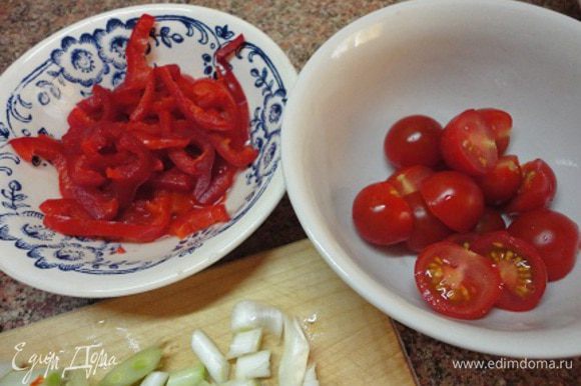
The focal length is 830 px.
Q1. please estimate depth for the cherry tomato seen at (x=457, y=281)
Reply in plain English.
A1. Looks like 285 mm.

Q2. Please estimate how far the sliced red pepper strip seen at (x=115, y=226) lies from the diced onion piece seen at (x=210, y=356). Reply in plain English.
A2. Estimated: 63 mm.

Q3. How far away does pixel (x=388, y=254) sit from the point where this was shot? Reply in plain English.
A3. That's 313 mm.

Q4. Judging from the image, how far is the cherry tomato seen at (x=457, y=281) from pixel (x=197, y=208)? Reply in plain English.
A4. It comes to 111 mm.

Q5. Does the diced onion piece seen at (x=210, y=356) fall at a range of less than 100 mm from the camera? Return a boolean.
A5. false

